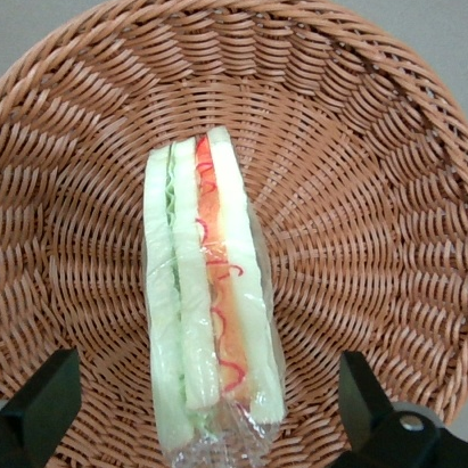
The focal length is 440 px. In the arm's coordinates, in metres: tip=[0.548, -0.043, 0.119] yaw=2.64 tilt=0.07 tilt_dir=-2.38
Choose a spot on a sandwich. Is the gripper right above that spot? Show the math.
Sandwich: at (210, 314)
Going straight down, the gripper lands at: (213, 356)
Offset right in the picture ≈ -0.002 m
Offset up in the picture ≈ 0.012 m
Picture right, in the arm's axes = (cos(yaw), sin(yaw)) = (cos(2.64), sin(2.64)) = (-0.877, 0.481)
Picture up, in the arm's axes = (-sin(yaw), cos(yaw)) = (-0.481, -0.877)
Move = offset right · picture right + offset up · picture up = -0.002 · (-0.877, 0.481) + 0.012 · (-0.481, -0.877) = (-0.004, -0.011) m
Target = tip + move = (0.548, -0.043) + (-0.004, -0.011) = (0.544, -0.054) m
Length of the move = √((-0.004)² + (-0.011)²) = 0.012 m
Lined up (within 0.02 m)? 0.012 < 0.02, so yes
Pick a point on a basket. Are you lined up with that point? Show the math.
Basket: at (16, 189)
Going straight down, the gripper lands at: (213, 356)
Offset right in the picture ≈ -0.111 m
Offset up in the picture ≈ 0.060 m
Picture right, in the arm's axes = (cos(yaw), sin(yaw)) = (cos(2.64), sin(2.64)) = (-0.877, 0.481)
Picture up, in the arm's axes = (-sin(yaw), cos(yaw)) = (-0.481, -0.877)
Move = offset right · picture right + offset up · picture up = -0.111 · (-0.877, 0.481) + 0.060 · (-0.481, -0.877) = (0.068, -0.106) m
Target = tip + move = (0.548, -0.043) + (0.068, -0.106) = (0.616, -0.149) m
Length of the move = √(0.068² + (-0.106)²) = 0.126 m
Lined up (within 0.02 m)? 0.126 ≥ 0.02, so no
